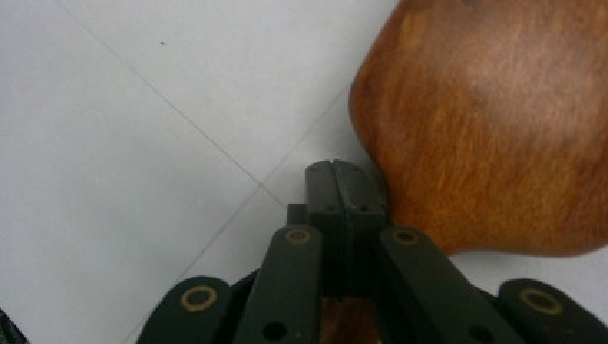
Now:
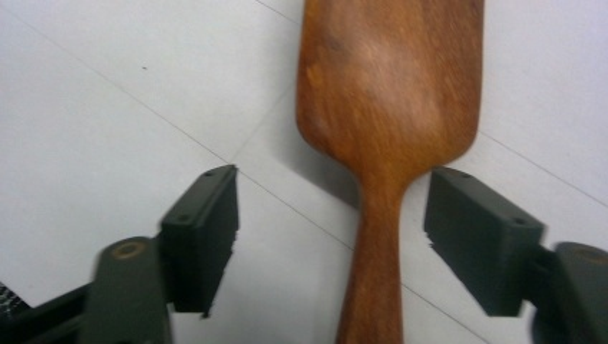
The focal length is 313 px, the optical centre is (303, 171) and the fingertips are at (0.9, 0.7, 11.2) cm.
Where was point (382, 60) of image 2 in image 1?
[530, 53]
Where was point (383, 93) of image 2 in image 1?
[500, 105]
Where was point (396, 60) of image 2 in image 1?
[555, 63]
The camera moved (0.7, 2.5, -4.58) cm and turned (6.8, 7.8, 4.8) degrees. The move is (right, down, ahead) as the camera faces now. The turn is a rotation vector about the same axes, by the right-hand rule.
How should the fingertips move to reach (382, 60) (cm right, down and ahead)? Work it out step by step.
In image 1: (530, 53)
Lens distortion: small
Without the rotation = (530, 53) rotated by (-6.8, -7.8, -4.8) degrees = (456, 87)
Shift in x = 456 − 382 = 74 px
Pixels from centre = 456 − 303 = 153 px
Depth = (focal length × move right − pixels from centre × move ahead) / shift = (313 × 0.7 − 153 × (-4.58)) / 74 = (219.1 − (-700.74)) / 74 = 919.84 / 74 = 12.4 cm
Right of the camera = (x − centre x) × depth / focal length = (382 − 303) × 12.4 / 313 = 3.1 cm
Down from the camera = (y − centre y) × depth / focal length = (60 − 171) × 12.4 / 313 = -4.4 cm
From the fingertips = (right, down, depth) − fingertips = (3.1, -4.4, 12.4) − (0.9, 0.7, 11.2) = (2.2, -5.1, 1.2) cm
Is that point where the fingertips would close? no
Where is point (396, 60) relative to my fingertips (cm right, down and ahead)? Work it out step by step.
In image 1: (555, 63)
Lens distortion: small
Without the rotation = (555, 63) rotated by (-6.8, -7.8, -4.8) degrees = (478, 94)
Shift in x = 478 − 396 = 82 px
Pixels from centre = 478 − 303 = 175 px
Depth = (focal length × move right − pixels from centre × move ahead) / shift = (313 × 0.7 − 175 × (-4.58)) / 82 = (219.1 − (-801.5)) / 82 = 1020.6 / 82 = 12.4 cm
Right of the camera = (x − centre x) × depth / focal length = (396 − 303) × 12.4 / 313 = 3.7 cm
Down from the camera = (y − centre y) × depth / focal length = (60 − 171) × 12.4 / 313 = -4.4 cm
From the fingertips = (right, down, depth) − fingertips = (3.7, -4.4, 12.4) − (0.9, 0.7, 11.2) = (2.8, -5.1, 1.2) cm
Is that point where the fingertips would close? no
